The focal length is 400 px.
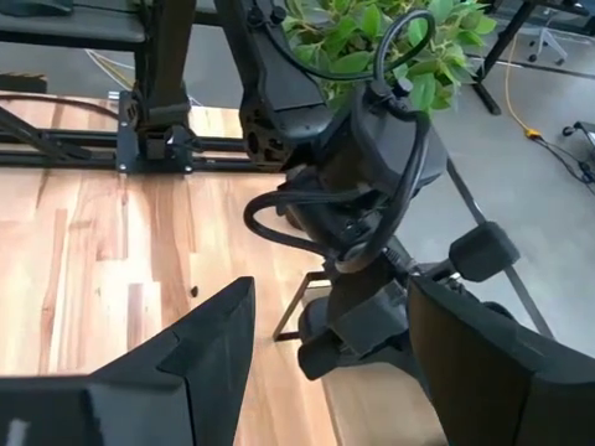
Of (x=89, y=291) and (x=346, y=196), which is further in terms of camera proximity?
(x=89, y=291)

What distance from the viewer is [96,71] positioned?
6.623ft

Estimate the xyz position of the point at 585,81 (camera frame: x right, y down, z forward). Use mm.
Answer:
(2833, -1396, 3931)

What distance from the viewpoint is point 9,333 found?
0.491 metres

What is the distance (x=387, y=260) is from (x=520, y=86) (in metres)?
3.855

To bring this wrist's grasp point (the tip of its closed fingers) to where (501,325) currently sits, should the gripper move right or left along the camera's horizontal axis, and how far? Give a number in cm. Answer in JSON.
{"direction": "right", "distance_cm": 2.8}

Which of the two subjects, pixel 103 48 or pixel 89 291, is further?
pixel 103 48

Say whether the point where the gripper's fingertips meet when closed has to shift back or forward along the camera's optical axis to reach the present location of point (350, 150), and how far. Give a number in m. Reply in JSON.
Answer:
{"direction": "forward", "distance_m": 0.191}

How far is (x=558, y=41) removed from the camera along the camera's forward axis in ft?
13.844

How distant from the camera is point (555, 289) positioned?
2.086m

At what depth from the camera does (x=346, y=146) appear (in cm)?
30.4

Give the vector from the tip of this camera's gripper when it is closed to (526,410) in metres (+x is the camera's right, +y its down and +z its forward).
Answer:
(0.024, 0.009, -0.049)

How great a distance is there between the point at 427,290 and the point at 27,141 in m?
0.680

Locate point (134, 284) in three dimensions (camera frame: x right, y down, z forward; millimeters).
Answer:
(-233, 88, 575)

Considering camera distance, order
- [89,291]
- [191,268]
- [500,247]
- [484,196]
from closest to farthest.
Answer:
[500,247] < [89,291] < [191,268] < [484,196]

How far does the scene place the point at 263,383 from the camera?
21.24 inches

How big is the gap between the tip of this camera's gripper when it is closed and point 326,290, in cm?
36.3

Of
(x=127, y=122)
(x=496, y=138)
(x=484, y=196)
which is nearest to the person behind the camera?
(x=127, y=122)

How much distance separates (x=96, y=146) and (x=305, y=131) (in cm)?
50.4

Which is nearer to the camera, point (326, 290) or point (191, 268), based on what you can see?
point (326, 290)

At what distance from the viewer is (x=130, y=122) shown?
2.138ft

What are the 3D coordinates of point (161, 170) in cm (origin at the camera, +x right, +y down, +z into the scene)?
(-23.4, -9.1, 69.7)

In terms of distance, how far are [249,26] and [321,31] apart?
0.300 feet

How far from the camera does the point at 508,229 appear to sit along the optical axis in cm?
227.9

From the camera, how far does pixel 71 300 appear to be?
53.7 centimetres

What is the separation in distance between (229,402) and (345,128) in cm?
25.2

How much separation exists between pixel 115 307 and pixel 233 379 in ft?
1.725
